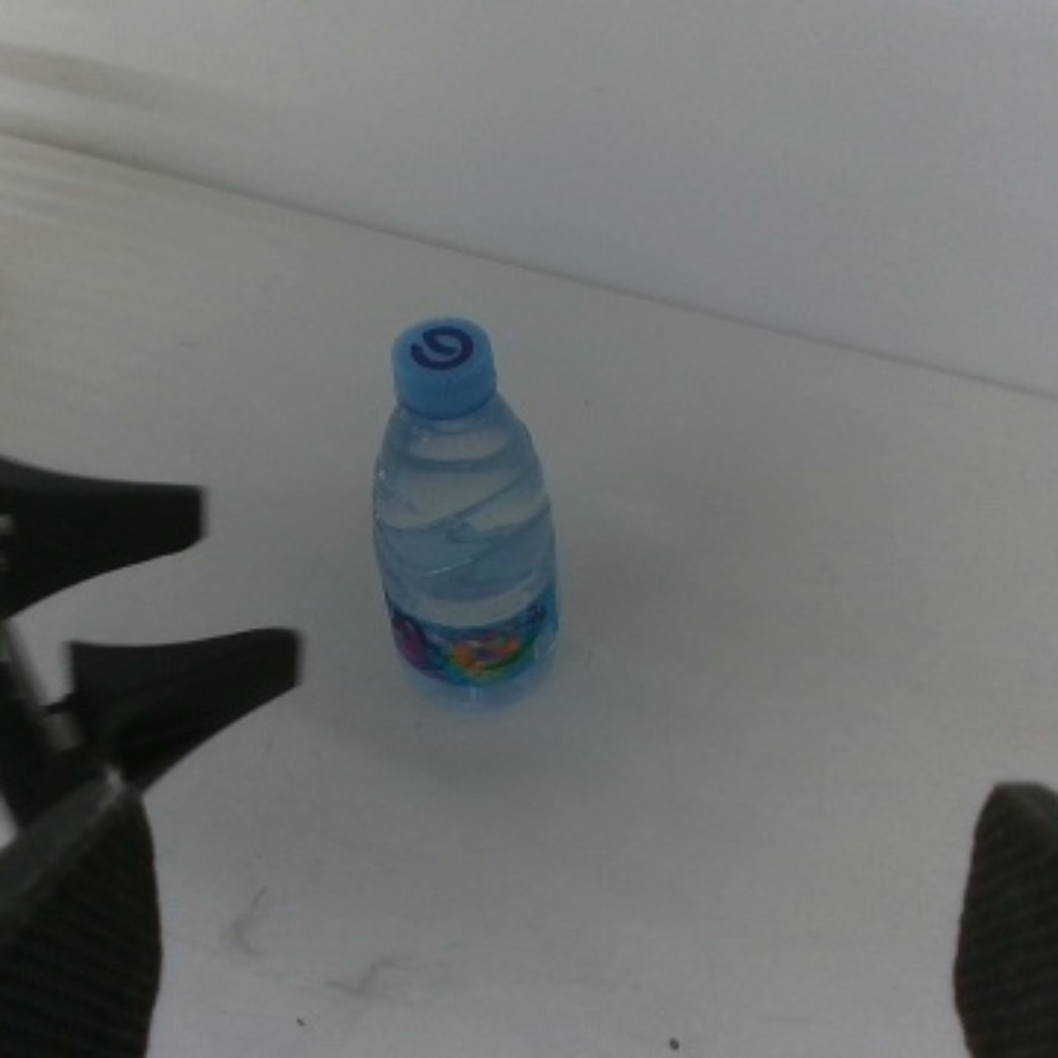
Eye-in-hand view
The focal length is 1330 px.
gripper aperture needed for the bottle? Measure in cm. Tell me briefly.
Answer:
Best guess: 6.1 cm.
